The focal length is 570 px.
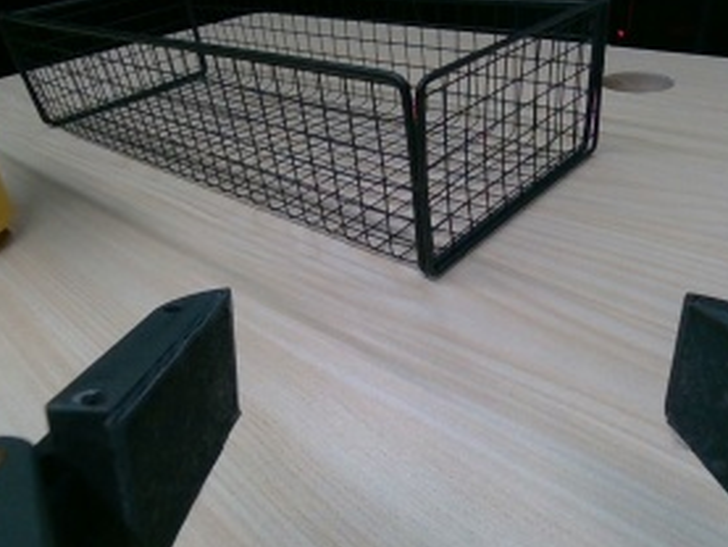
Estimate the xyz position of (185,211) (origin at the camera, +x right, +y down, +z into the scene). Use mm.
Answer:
(-92, -32, 301)

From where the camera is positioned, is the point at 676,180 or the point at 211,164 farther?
the point at 211,164

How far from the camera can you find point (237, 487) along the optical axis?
157 mm

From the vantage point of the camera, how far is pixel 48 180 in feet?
1.179

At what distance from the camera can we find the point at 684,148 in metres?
0.296

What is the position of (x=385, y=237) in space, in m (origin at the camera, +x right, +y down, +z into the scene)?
(0.010, -0.016, 0.255)

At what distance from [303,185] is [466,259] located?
0.104 meters

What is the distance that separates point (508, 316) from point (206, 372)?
0.471ft

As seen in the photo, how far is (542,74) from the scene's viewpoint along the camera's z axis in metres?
0.429

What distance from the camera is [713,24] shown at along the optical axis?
150.1 centimetres

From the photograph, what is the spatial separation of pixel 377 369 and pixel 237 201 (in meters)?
0.152

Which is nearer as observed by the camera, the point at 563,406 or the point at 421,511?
the point at 421,511

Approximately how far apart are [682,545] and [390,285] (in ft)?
0.430

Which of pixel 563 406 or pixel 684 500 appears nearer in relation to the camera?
pixel 684 500

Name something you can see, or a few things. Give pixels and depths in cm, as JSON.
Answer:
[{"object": "basket", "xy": [419, 122], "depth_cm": 18.8}]

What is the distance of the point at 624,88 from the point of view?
1.263 feet

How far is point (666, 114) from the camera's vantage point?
338 millimetres

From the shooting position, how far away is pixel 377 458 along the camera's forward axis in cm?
15.9
